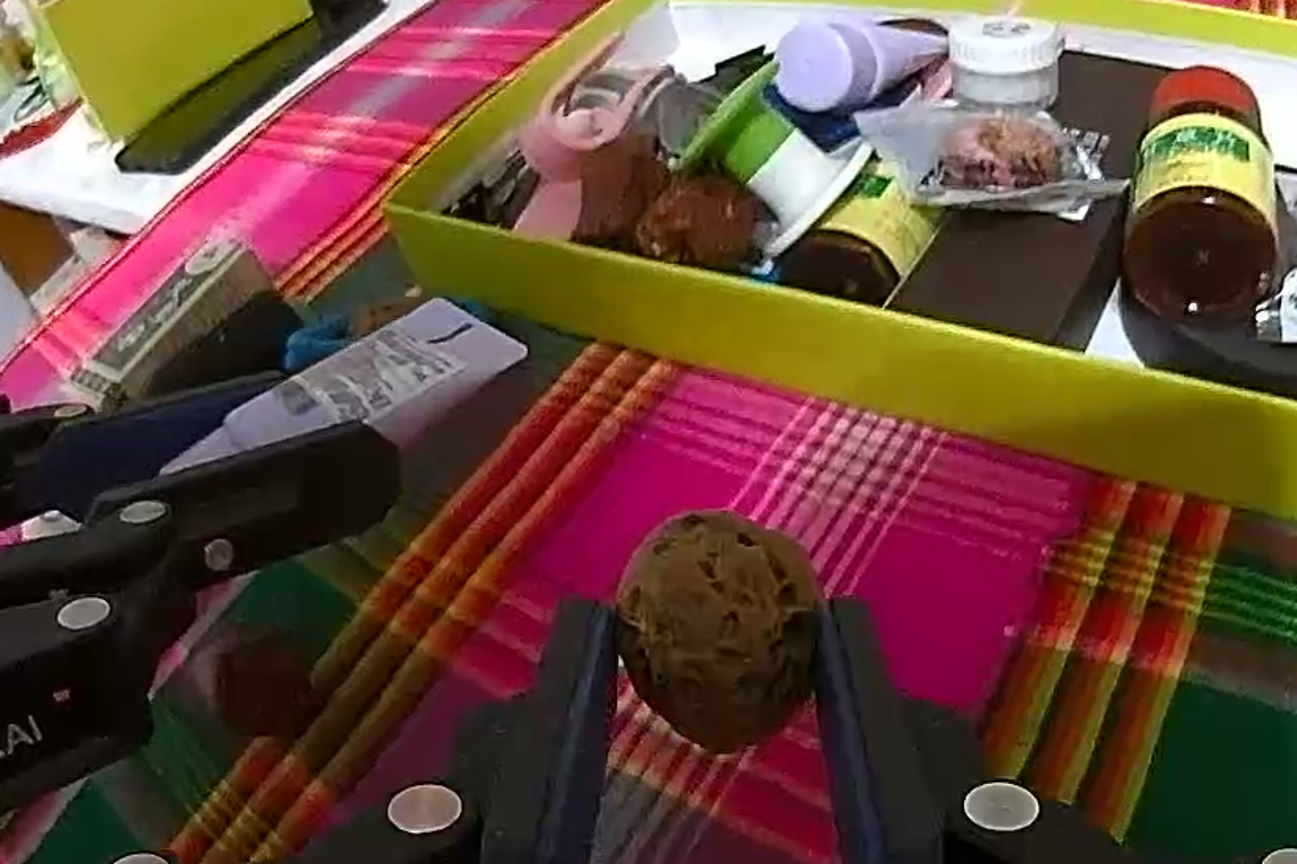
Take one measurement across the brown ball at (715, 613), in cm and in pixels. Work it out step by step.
Real span ≈ 3.0 cm
Edges: (706, 750), (723, 514)
Span in pixels = √((723 - 706)² + (750 - 514)²) = 237 px
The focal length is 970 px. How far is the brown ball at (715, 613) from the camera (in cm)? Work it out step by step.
Distance = focal length × real span / span in pixels = 970 × 3.0 / 237 = 12.3 cm
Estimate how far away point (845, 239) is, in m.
0.200
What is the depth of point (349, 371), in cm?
16.8
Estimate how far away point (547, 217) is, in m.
0.248
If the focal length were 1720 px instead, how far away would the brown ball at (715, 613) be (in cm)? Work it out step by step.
Distance = focal length × real span / span in pixels = 1720 × 3.0 / 237 = 21.8 cm
